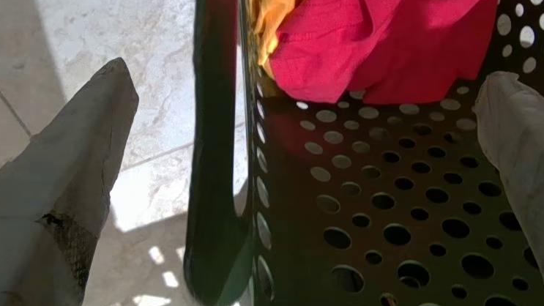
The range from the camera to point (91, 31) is 44.1 cm.
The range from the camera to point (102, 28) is 44.1 cm.
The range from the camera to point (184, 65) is 47.4 cm.
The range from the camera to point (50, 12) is 42.5 cm.
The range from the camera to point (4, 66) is 44.3 cm.
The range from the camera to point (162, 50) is 46.3 cm.
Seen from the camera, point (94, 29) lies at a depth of 44.0 cm.
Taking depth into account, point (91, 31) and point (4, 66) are 9.1 cm apart.
